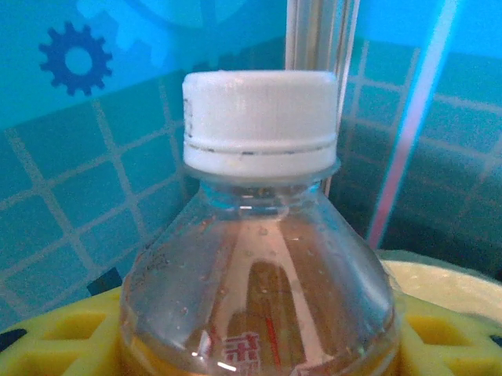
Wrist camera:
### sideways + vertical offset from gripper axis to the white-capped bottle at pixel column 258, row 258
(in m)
right by 0.001 m / up by 0.030 m

